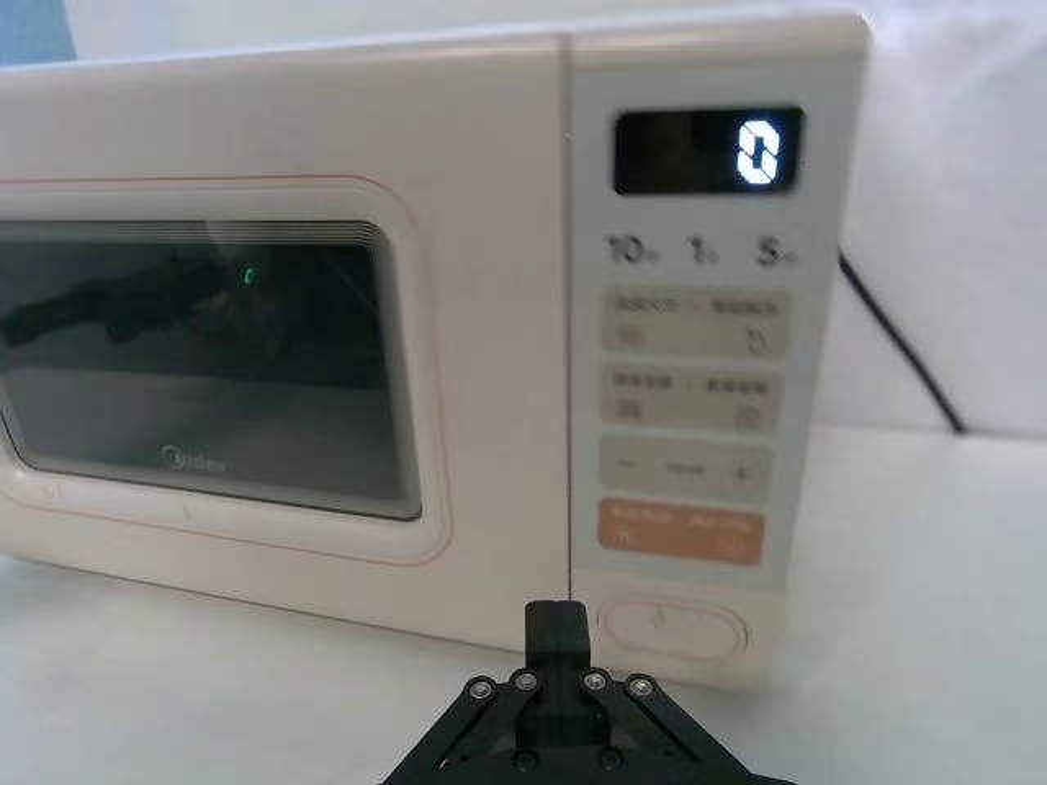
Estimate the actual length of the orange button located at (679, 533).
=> 58 millimetres
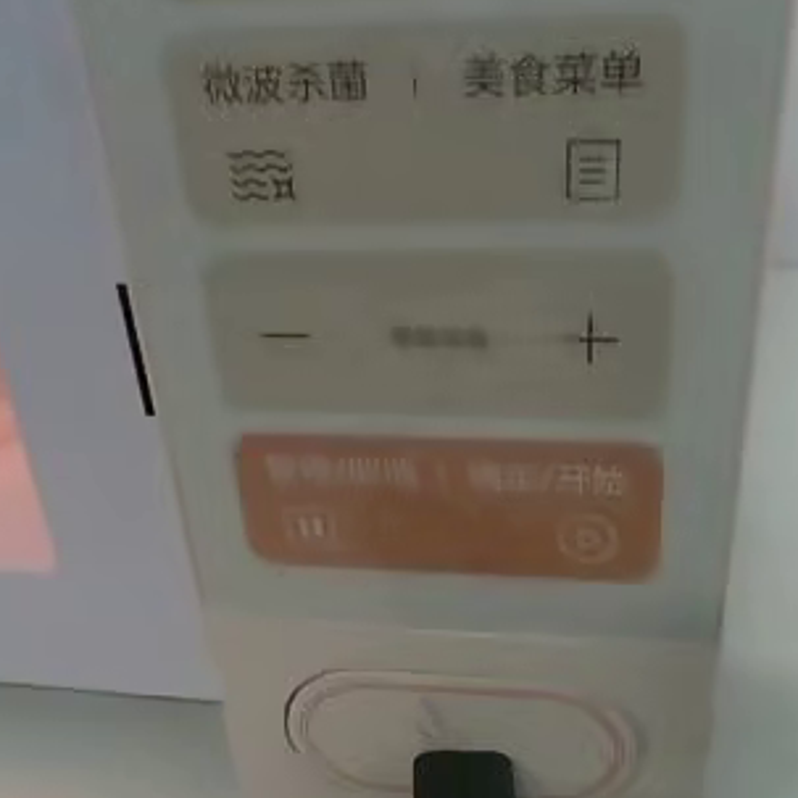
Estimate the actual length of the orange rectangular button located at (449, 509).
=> 61 millimetres
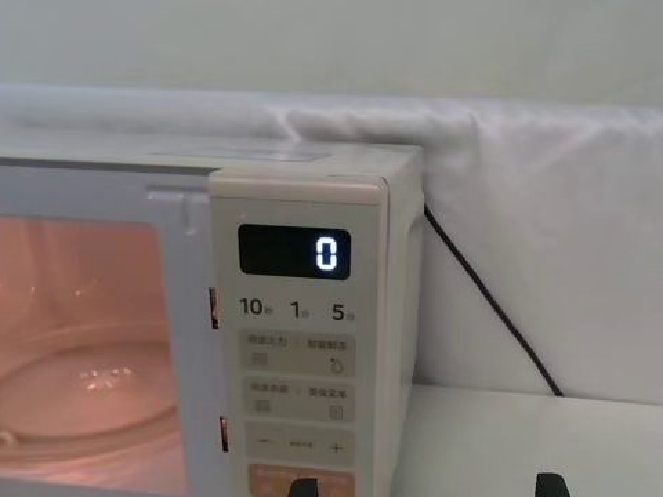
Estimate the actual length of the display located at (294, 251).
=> 53 millimetres
